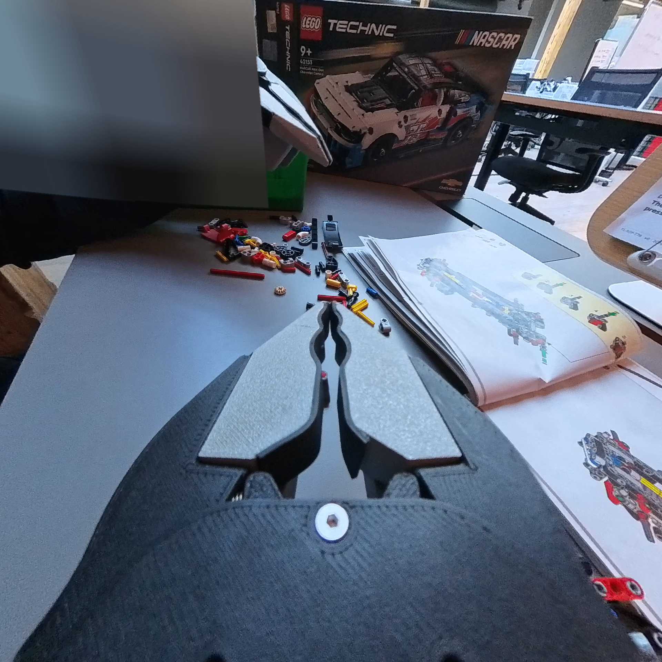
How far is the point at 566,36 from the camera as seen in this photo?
4.974 metres

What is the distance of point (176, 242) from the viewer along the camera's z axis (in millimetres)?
368

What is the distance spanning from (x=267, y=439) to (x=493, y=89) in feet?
2.261

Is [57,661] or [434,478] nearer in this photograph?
[57,661]

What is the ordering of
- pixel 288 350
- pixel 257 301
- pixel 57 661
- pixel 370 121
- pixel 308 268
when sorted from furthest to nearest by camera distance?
pixel 370 121
pixel 308 268
pixel 257 301
pixel 288 350
pixel 57 661

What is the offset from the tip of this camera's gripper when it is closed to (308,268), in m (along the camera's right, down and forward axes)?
(-0.028, -0.064, 0.191)

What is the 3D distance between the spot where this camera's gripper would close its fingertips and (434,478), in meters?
0.106

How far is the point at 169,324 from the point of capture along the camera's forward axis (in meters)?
0.260

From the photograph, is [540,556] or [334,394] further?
[334,394]

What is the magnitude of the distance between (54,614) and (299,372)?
2.53 inches

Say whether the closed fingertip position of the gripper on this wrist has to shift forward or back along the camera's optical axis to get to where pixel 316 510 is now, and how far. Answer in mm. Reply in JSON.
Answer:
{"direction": "back", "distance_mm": 101}

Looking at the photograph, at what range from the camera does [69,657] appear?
36 millimetres

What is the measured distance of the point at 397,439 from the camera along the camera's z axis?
0.069 meters

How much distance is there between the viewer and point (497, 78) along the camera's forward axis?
0.480 metres

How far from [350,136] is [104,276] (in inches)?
21.00

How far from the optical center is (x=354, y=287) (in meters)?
0.318

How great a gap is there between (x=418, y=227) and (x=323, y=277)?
231 mm

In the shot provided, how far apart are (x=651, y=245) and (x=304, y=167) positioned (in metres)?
0.421

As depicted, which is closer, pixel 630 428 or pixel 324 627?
pixel 324 627

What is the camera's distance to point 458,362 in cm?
22.4

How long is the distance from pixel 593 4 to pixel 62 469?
28.398 ft

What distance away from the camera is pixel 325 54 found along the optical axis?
50.7 cm

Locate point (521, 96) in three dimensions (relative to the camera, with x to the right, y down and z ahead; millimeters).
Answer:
(1043, -1285, 1524)

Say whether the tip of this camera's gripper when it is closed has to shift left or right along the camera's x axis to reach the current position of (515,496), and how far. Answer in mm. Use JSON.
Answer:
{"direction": "right", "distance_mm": 39}

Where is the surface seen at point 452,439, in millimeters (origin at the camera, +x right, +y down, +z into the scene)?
(30, 27, 69)

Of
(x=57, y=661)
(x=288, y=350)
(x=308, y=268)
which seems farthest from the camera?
(x=308, y=268)

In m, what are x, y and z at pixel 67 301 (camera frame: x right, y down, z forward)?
(-0.256, -0.029, 0.270)
